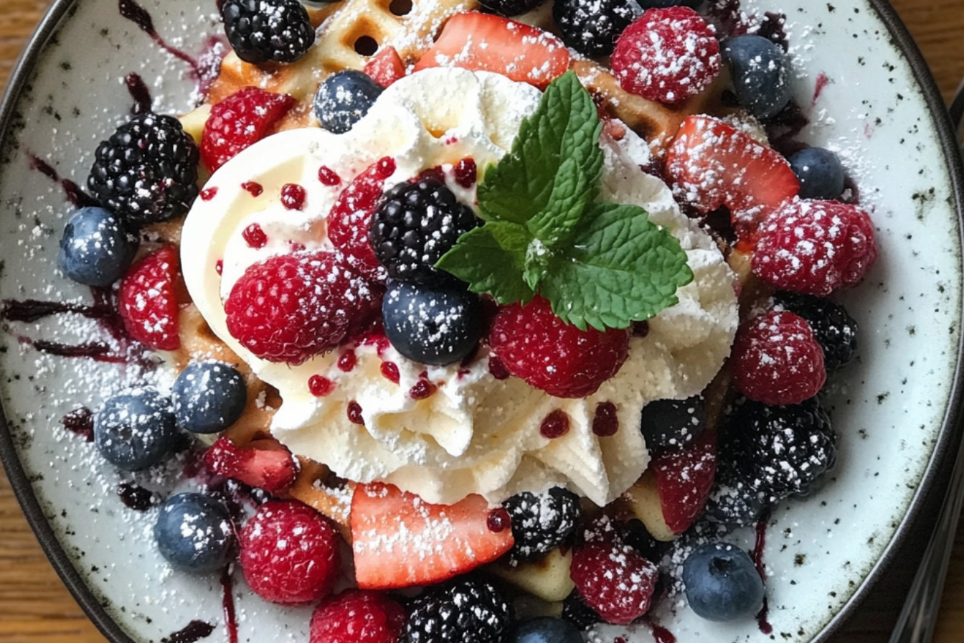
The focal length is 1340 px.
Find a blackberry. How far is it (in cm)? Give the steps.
Position in the image: (145, 170)
Edge pixels: (112, 211), (181, 124)
Size in pixels = sqrt((181 - 112)**2 + (211 - 124)**2) = 111 px
Real size ~ 2.3 cm
Distance from the camera = focal length * real size / size in pixels = 1340 * 2.3 / 111 = 27.8 cm
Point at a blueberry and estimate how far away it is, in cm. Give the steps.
Position in the image: (432, 322)
Edge pixels: (381, 311), (482, 334)
Size in pixels = sqrt((482 - 381)**2 + (334 - 311)**2) = 104 px
Real size ~ 1.8 cm
Distance from the camera = focal length * real size / size in pixels = 1340 * 1.8 / 104 = 23.2 cm
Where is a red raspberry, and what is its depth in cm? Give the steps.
Position in the image: (300, 306)
Edge pixels: (227, 319), (383, 292)
Size in pixels = sqrt((383 - 227)**2 + (319 - 292)**2) = 158 px
Real size ~ 2.9 cm
Distance from the camera = focal length * real size / size in pixels = 1340 * 2.9 / 158 = 24.6 cm
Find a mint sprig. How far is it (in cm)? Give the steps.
Position in the image: (565, 226)
Edge pixels: (515, 141), (627, 326)
Size in pixels = sqrt((627 - 515)**2 + (326 - 141)**2) = 216 px
Real size ~ 3.8 cm
Distance from the camera = focal length * real size / size in pixels = 1340 * 3.8 / 216 = 23.6 cm
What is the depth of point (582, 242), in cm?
24.0
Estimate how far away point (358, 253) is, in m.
0.249
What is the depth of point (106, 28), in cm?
28.6
